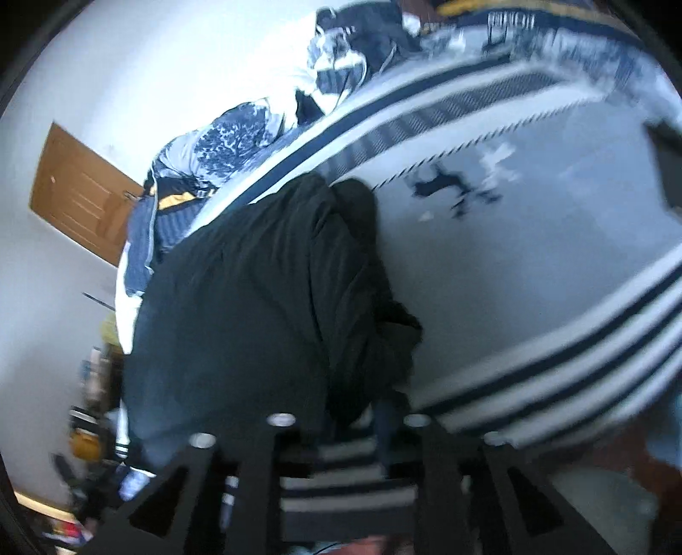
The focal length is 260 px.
deeper of the point at column 526, row 249 and the point at column 310, row 121 - the point at column 310, row 121
distance from camera to the point at column 337, row 152 - 0.41 metres
the point at column 303, row 116 depth value - 0.60 metres
the point at column 286, row 165 distance from viewpoint - 0.52 metres
estimated depth of the point at column 423, row 366 - 0.18 metres
the point at column 554, row 323 distance from lens - 0.13 metres
est. distance the point at column 286, row 165 to the point at column 554, row 323 - 0.57 metres
